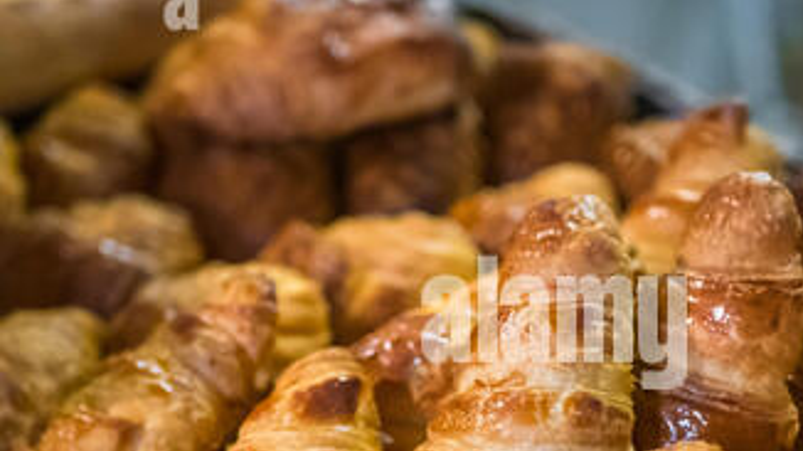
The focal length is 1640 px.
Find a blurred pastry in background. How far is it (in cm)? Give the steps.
Position in the image: (375, 264)
Endpoints: (262, 260), (476, 255)
Size in the image = sqrt((476 - 262)^2 + (260 - 255)^2) = 214 px
Real size: about 8.1 cm
Distance from the camera = focal length * real size / size in the image = 1640 * 8.1 / 214 = 62.1 cm
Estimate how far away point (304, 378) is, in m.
0.492
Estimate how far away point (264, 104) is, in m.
0.741
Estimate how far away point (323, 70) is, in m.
0.731
